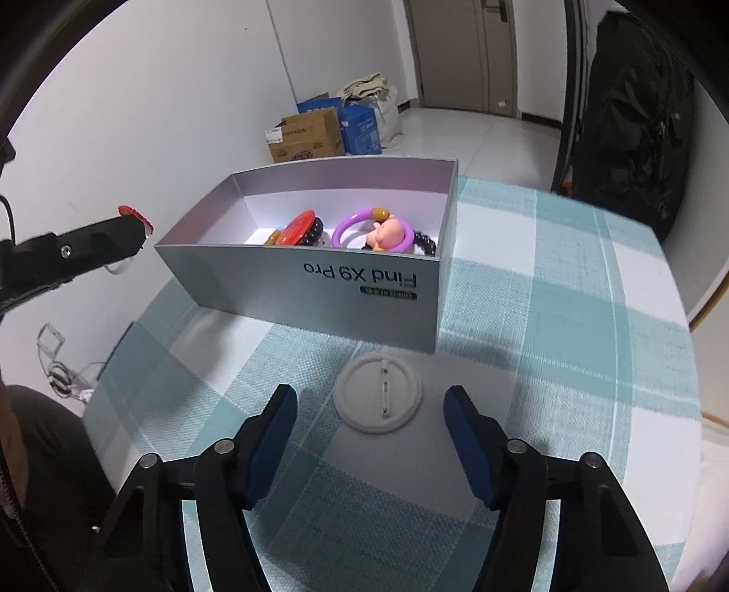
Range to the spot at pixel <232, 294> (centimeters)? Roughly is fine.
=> 16cm
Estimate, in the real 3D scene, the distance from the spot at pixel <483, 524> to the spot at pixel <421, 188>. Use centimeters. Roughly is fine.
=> 19cm
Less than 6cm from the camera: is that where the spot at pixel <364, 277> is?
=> No
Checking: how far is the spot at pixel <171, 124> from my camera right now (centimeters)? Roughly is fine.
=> 58cm
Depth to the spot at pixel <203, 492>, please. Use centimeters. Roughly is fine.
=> 5cm
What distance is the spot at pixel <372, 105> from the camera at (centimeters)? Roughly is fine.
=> 110cm
